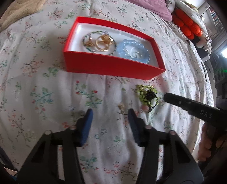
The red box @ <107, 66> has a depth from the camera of 13.1 cm.
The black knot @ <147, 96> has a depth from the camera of 16.8 cm.
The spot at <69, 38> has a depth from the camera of 9.8 cm.
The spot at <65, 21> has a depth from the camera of 16.5 cm.
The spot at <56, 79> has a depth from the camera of 12.4 cm.
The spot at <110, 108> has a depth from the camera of 14.4 cm.
